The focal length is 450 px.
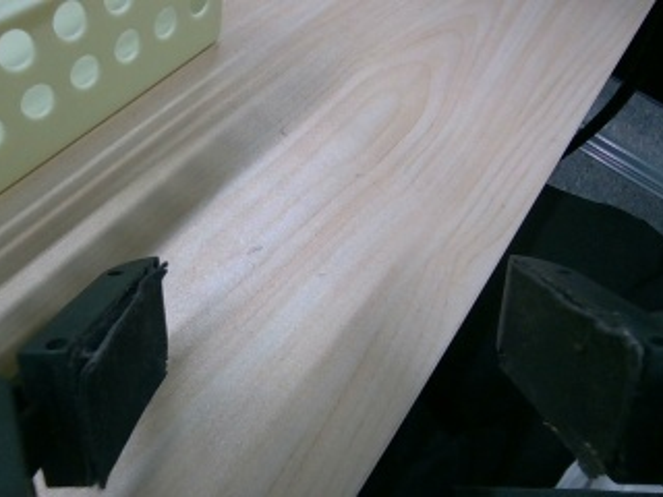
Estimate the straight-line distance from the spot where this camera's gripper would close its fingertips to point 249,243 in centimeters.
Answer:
3.0

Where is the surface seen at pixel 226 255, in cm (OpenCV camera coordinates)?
(-2.9, 0.2, 12.4)

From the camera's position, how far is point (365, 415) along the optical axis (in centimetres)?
11.3

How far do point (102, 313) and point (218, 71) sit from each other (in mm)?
115

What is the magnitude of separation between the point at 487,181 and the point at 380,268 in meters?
0.056

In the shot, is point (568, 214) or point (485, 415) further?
point (568, 214)

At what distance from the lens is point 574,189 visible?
45.19 inches

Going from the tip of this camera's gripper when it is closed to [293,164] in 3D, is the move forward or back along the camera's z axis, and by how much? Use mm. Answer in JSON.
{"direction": "forward", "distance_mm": 31}

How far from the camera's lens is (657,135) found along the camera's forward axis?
4.322ft

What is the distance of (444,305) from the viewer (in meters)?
0.133

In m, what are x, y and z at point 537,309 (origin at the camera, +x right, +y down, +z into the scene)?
(0.039, 0.012, 0.088)

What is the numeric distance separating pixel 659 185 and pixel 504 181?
1327 mm

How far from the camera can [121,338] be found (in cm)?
6.9

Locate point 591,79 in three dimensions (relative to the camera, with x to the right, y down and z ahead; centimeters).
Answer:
(11.1, -7.3, 20.1)

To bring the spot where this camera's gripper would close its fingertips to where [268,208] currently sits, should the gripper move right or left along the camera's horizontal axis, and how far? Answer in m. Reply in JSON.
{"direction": "left", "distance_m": 0.020}

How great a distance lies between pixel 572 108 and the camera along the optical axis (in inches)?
7.43

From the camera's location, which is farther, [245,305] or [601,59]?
[601,59]

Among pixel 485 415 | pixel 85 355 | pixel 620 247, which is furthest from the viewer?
pixel 620 247

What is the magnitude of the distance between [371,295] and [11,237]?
0.323 ft

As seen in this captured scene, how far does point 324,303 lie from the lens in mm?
124

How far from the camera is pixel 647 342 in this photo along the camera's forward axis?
2.59 inches

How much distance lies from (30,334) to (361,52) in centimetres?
14.9

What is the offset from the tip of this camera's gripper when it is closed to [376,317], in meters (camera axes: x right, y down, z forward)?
(0.011, 0.012, 0.012)

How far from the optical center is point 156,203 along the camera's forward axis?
127 millimetres

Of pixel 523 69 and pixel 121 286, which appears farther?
pixel 523 69

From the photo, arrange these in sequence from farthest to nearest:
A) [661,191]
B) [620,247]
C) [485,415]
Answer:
[661,191] → [620,247] → [485,415]

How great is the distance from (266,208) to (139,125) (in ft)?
0.162
